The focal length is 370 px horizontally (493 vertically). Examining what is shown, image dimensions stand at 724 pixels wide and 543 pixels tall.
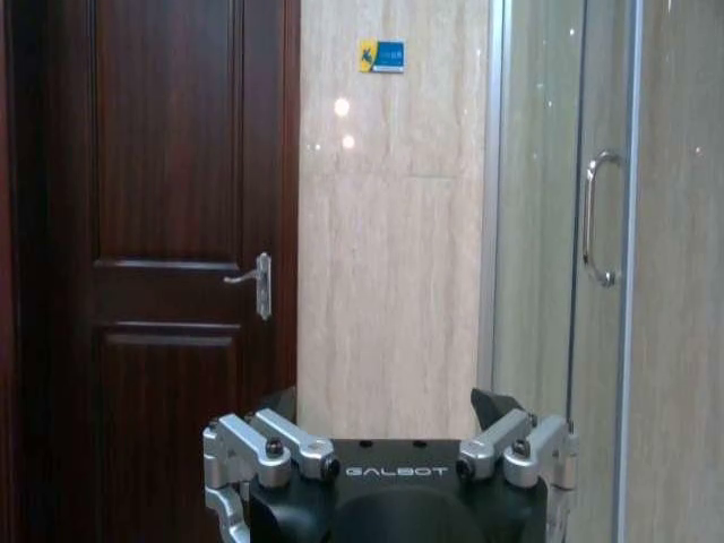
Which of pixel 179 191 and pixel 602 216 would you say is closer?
pixel 602 216

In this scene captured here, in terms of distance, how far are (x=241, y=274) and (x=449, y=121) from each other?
67.2 cm

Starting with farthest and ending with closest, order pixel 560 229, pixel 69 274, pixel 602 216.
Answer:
pixel 69 274 > pixel 560 229 > pixel 602 216

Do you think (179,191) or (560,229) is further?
(179,191)

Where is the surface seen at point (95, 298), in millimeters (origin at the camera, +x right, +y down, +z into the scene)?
(-799, 54, 1078)

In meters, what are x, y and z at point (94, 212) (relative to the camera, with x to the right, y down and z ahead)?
(-0.796, -0.136, 1.071)

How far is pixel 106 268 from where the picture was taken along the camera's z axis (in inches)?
42.40

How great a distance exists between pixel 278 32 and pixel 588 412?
0.954 m

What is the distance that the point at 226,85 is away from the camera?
106.5 centimetres

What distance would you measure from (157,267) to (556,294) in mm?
1049

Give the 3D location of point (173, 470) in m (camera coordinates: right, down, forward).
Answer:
(-0.586, 0.449, 1.112)

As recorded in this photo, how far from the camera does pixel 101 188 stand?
3.508ft

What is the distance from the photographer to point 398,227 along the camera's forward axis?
0.988 metres

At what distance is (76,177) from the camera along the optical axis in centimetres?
106.5

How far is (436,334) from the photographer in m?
0.999

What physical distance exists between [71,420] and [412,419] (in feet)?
3.325

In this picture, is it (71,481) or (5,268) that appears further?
(71,481)

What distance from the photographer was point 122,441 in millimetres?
1102

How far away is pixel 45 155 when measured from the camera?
104.6 cm

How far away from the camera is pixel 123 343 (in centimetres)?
108.6

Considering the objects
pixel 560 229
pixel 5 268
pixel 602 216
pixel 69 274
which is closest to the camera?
pixel 602 216

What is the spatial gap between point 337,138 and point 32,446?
1077 mm

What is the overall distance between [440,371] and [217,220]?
2.356ft
